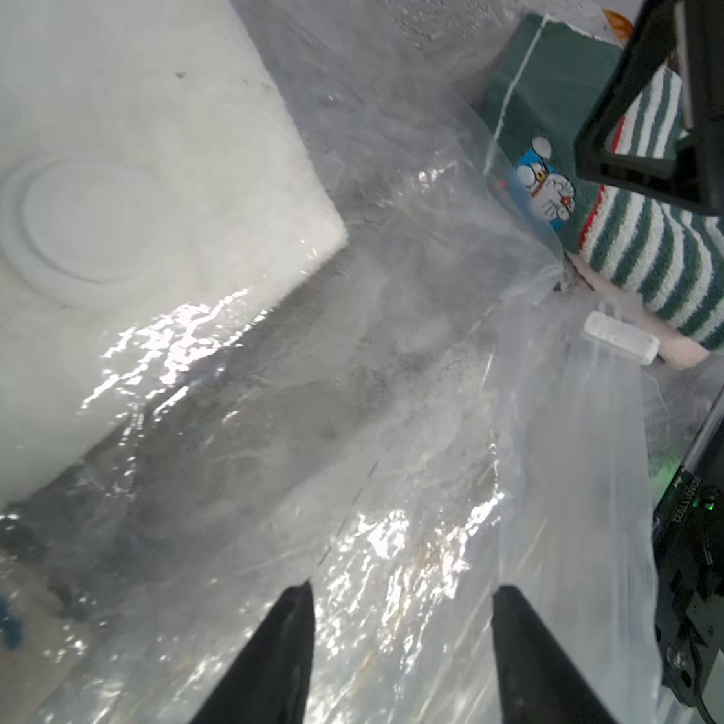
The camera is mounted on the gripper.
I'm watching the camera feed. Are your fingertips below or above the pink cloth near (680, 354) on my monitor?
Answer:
below
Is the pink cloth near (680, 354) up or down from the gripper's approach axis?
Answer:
down
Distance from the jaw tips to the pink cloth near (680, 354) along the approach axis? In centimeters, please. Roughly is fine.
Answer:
approx. 21 cm
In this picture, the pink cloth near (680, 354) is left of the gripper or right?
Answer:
right
